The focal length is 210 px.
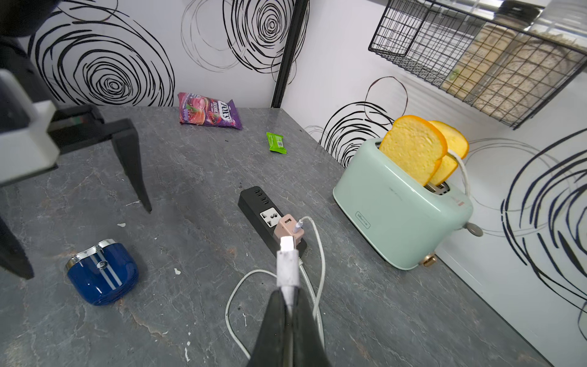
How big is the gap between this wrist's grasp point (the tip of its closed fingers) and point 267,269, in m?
0.263

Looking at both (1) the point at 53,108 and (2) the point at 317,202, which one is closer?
(1) the point at 53,108

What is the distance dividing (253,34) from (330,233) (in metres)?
0.644

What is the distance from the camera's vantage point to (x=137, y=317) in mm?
249

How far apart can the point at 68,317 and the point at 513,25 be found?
0.623 meters

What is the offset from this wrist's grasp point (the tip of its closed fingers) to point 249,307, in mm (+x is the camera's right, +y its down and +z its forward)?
(-57, 116, 200)

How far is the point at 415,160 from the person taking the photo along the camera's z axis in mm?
365

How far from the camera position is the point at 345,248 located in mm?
426

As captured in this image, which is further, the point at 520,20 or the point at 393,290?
the point at 393,290

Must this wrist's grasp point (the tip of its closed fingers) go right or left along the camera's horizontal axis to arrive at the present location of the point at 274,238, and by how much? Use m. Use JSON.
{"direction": "left", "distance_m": 0.024}

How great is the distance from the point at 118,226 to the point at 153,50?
0.481m

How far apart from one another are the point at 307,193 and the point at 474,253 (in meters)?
0.404

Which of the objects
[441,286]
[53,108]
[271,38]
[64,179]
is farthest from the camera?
[271,38]

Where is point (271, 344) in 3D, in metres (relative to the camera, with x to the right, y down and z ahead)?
(-0.005, 0.047, 0.064)

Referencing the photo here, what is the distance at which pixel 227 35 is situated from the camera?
2.101ft

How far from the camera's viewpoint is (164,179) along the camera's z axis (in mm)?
408

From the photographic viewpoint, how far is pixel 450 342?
0.352 metres

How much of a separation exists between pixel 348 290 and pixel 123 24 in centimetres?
75.1

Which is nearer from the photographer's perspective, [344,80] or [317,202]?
[317,202]

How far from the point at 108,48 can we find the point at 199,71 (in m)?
0.221

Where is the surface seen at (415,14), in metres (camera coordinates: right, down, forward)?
(0.274, -0.339, 0.441)

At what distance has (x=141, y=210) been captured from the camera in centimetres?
34.7

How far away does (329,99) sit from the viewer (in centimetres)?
69.9

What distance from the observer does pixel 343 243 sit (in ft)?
1.427

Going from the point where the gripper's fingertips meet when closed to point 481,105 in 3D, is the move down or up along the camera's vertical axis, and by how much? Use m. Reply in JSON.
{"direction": "up", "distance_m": 0.153}

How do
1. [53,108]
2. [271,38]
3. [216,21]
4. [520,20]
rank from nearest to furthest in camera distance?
[53,108], [520,20], [216,21], [271,38]

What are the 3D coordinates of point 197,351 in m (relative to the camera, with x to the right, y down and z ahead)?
(-0.108, 0.188, 0.244)
